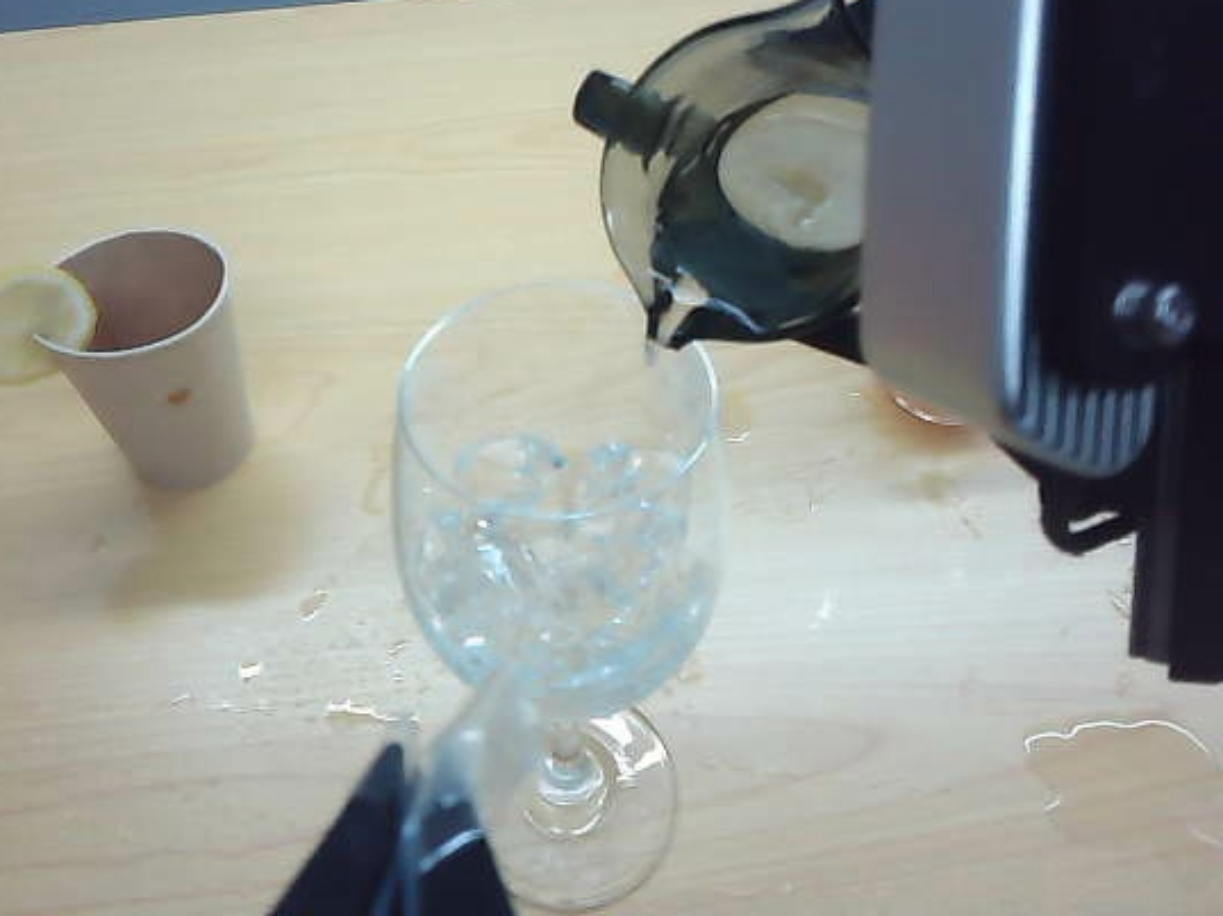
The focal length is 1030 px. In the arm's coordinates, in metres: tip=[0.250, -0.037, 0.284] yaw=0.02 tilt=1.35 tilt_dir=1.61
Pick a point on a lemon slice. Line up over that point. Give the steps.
Lemon slice: pixel (37, 301)
Where the gripper would land: below the image
Error right in the image ≈ -0.181 m
Error up in the image ≈ 0.254 m
Image right, in the arm's axes = (cos(yaw), sin(yaw)) = (cos(0.02), sin(0.02)) = (1.000, 0.020)
Image up, in the arm's axes = (-sin(yaw), cos(yaw)) = (-0.020, 1.000)
Move = error right × image right + error up × image up = -0.181 × (1.000, 0.020) + 0.254 × (-0.020, 1.000) = (-0.186, 0.250) m
New position = tip + move = (0.250, -0.037) + (-0.186, 0.250) = (0.064, 0.213) m
Length of the move = √((-0.186)² + 0.250²) = 0.312 m
Lined up before moving (within 0.02 m)? 0.312 ≥ 0.02, so no
